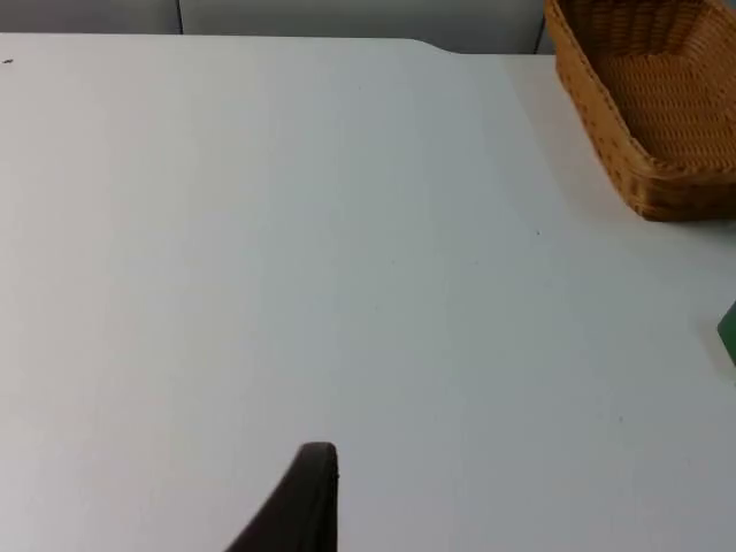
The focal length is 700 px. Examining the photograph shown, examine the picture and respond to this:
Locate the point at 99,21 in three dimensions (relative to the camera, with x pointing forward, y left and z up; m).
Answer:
(0.783, 0.300, 0.294)

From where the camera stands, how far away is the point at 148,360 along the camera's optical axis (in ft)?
1.547

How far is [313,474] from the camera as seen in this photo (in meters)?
0.106

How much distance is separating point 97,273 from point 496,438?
12.10 inches

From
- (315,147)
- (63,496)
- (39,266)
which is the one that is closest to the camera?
(63,496)

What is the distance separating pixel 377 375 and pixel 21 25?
1.976 feet

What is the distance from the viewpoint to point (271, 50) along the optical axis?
739 mm

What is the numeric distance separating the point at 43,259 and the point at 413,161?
0.314 metres

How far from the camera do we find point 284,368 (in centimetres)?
47.5

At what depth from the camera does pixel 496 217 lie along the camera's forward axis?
591mm

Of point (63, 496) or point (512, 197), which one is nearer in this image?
point (63, 496)

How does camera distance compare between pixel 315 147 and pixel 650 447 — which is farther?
pixel 315 147

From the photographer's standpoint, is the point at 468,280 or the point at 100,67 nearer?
the point at 468,280

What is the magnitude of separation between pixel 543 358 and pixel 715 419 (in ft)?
0.384

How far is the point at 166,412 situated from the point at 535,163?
39.1 cm

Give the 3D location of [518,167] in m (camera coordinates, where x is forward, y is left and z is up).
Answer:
(0.639, -0.132, 0.110)

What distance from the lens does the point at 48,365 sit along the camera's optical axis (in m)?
0.464

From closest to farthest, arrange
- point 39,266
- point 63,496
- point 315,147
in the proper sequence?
point 63,496, point 39,266, point 315,147

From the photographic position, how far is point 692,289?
552 mm

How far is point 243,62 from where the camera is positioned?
0.718m

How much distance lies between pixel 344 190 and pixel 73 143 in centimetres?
23.9

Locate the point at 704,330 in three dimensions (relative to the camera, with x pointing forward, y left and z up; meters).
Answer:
(0.525, -0.245, -0.031)

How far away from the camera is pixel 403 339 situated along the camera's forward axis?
499mm
